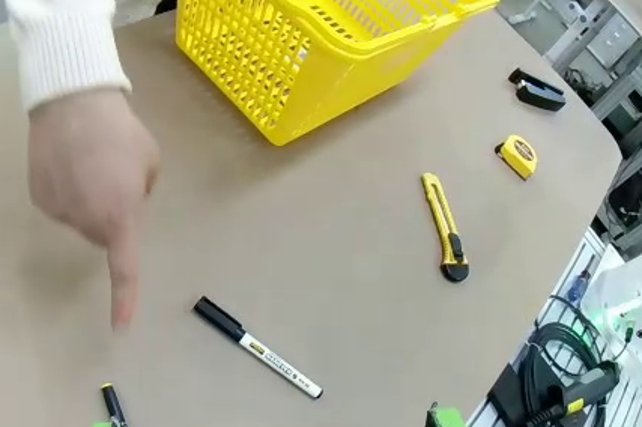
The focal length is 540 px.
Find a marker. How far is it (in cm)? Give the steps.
Location: (206, 307)
Edges: (197, 302), (321, 395)
Apparent size = sqrt((321 - 197)**2 + (395 - 302)**2) = 155 px
True size ~ 13.7 cm
Depth = focal length * true size / apparent size = 540 * 13.7 / 155 = 47.7 cm
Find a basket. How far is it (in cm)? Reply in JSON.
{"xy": [316, 20], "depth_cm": 41.4}
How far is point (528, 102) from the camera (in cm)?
84.2
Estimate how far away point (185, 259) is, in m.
0.497
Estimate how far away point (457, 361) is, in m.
0.547
